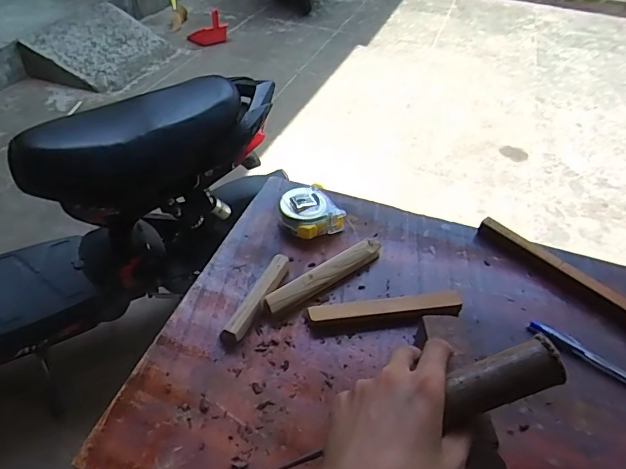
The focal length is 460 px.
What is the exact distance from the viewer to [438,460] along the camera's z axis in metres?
0.29

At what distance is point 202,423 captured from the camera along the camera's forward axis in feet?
1.25

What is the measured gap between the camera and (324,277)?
0.48m

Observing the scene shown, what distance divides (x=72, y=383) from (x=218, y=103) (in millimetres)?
910

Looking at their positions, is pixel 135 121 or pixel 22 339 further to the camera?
pixel 22 339

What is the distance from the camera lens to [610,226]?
7.996ft

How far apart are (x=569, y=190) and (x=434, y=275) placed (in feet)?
8.11

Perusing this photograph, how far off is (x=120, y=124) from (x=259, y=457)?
89.6 centimetres

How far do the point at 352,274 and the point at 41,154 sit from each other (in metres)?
0.83

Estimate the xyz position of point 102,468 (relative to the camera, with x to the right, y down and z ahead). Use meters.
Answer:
(-0.162, 0.180, 0.354)

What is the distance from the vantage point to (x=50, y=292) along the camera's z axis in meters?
1.24

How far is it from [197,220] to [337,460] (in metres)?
1.01

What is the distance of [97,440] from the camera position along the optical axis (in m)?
0.37

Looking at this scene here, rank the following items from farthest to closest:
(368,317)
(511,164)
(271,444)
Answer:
(511,164), (368,317), (271,444)

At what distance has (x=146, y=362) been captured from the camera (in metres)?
0.42

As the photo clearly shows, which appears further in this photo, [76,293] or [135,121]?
[76,293]

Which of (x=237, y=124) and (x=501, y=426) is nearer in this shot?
(x=501, y=426)

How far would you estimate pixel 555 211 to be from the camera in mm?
2345

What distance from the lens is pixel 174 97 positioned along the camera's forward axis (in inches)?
44.34

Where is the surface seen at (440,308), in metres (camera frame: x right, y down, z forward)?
(0.129, 0.074, 0.464)

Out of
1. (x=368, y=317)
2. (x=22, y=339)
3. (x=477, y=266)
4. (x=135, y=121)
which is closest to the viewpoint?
(x=368, y=317)

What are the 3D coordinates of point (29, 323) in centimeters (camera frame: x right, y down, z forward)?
(-74.4, 23.3, 120.5)

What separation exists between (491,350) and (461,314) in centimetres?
4.6
